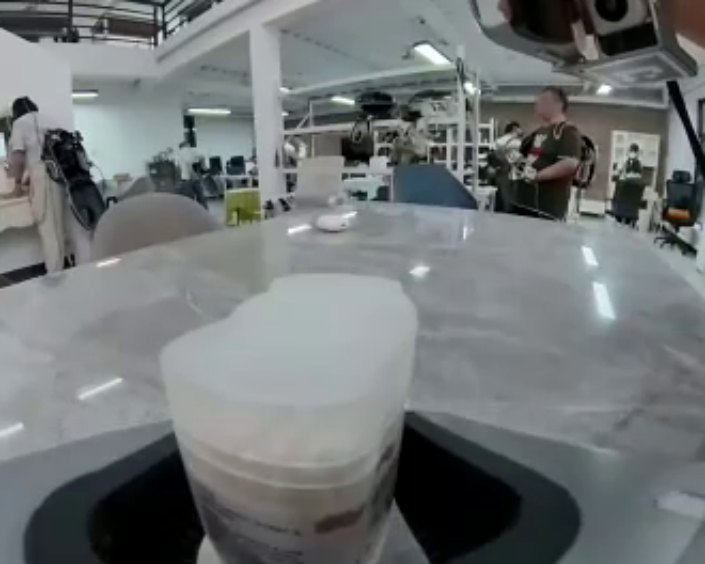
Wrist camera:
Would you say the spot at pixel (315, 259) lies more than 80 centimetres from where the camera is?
No.
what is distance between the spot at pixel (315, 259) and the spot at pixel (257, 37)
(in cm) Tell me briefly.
About 365.1 centimetres apart.
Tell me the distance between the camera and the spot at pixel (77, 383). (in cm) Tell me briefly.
About 16.0 centimetres.
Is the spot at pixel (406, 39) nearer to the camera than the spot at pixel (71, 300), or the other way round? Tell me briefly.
The spot at pixel (71, 300) is in front.
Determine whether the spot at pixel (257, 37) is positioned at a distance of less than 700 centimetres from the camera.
Yes.
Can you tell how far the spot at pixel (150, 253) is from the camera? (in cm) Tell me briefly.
Approximately 41.3 centimetres.
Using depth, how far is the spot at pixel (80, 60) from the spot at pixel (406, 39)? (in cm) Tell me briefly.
It comes to 452.7 centimetres.
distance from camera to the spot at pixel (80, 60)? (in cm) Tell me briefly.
Roughly 278.6 centimetres from the viewpoint.
